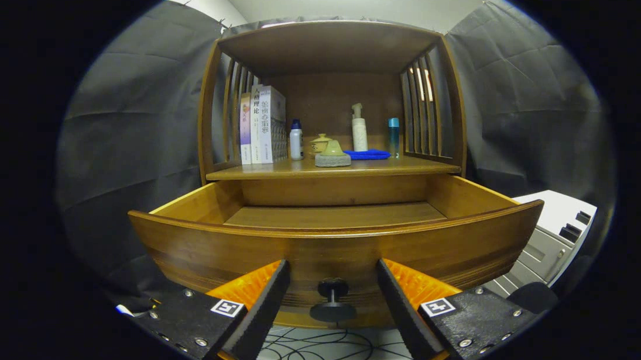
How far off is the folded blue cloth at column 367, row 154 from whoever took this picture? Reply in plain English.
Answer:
The folded blue cloth at column 367, row 154 lies at roughly 50.9 centimeters from the camera.
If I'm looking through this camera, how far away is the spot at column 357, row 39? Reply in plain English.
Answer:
The estimated depth of the spot at column 357, row 39 from the camera is 35.2 centimeters.
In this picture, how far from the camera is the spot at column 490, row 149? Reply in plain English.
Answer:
Along the camera's viewing axis, the spot at column 490, row 149 is 75.3 centimeters out.
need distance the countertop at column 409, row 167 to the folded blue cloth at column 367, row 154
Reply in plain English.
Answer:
The Euclidean distance from the countertop at column 409, row 167 to the folded blue cloth at column 367, row 154 measures 18.4 centimeters.
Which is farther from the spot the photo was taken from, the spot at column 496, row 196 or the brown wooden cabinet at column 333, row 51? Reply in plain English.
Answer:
Depth comparison of the spot at column 496, row 196 and the brown wooden cabinet at column 333, row 51: the farther is the brown wooden cabinet at column 333, row 51.
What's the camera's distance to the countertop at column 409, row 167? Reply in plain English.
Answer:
In this image, the depth of the countertop at column 409, row 167 is roughly 33.7 centimeters.
